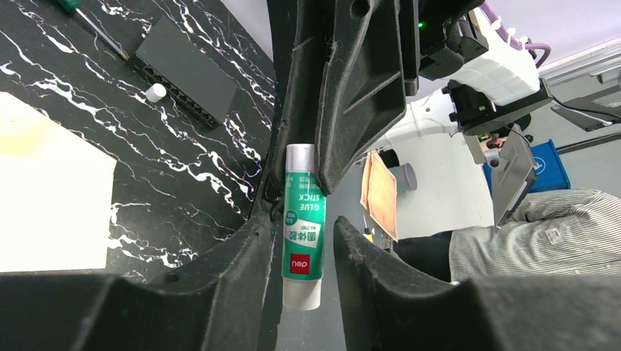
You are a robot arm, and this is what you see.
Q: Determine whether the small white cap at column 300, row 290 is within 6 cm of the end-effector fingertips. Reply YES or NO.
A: YES
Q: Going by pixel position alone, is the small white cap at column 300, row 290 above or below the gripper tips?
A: The small white cap at column 300, row 290 appears below the gripper tips in the photo.
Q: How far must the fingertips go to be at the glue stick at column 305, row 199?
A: Looks like 0.016 m.
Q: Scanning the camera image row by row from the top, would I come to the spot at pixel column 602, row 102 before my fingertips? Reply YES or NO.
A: YES.
